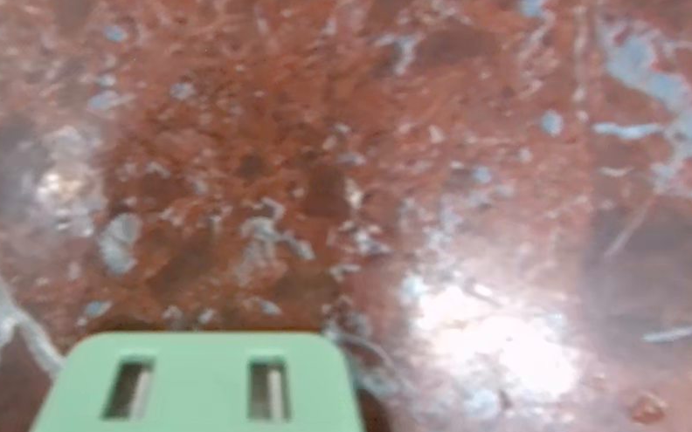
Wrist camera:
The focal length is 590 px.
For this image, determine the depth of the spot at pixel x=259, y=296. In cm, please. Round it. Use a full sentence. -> From the viewpoint of this photo, the spot at pixel x=259, y=296 is 9 cm away.
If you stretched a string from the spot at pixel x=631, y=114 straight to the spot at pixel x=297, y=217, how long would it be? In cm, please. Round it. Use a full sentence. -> The real-world distance between the spot at pixel x=631, y=114 and the spot at pixel x=297, y=217 is approximately 4 cm.
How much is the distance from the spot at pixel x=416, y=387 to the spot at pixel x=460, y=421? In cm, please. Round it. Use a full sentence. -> The distance from the spot at pixel x=416, y=387 to the spot at pixel x=460, y=421 is 1 cm.
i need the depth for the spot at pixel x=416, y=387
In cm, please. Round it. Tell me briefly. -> The spot at pixel x=416, y=387 sits 10 cm from the camera.
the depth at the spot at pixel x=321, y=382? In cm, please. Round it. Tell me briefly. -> The spot at pixel x=321, y=382 sits 8 cm from the camera.
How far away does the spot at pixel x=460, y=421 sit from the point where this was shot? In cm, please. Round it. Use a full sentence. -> The image puts the spot at pixel x=460, y=421 at a depth of 10 cm.
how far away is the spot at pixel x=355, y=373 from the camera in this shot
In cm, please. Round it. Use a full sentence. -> Judging by eye, the spot at pixel x=355, y=373 is 9 cm from the camera.
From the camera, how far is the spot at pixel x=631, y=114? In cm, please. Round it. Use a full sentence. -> Looking through the camera, the spot at pixel x=631, y=114 is about 8 cm away.
